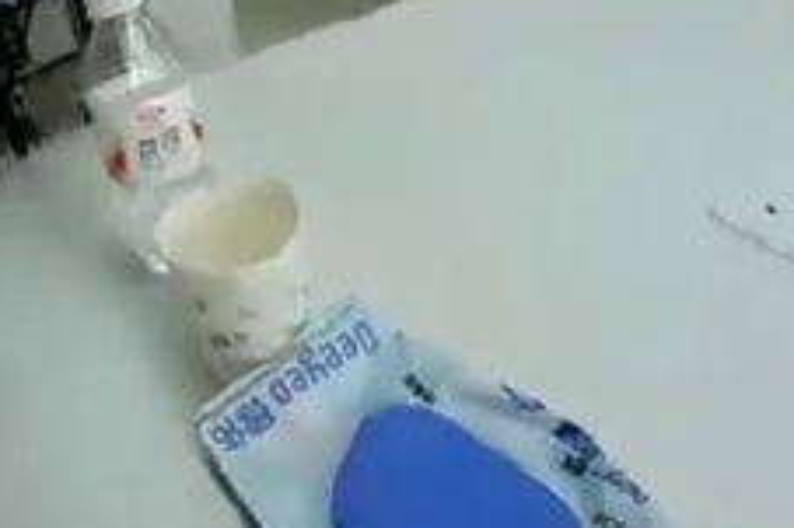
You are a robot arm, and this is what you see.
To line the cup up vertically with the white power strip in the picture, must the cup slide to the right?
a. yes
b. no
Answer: a. yes
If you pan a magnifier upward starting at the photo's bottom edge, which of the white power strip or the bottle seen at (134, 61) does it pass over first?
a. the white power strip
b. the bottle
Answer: a. the white power strip
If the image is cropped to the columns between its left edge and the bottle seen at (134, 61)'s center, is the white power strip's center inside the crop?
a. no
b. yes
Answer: a. no
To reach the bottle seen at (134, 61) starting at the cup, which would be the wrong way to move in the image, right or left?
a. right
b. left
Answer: a. right
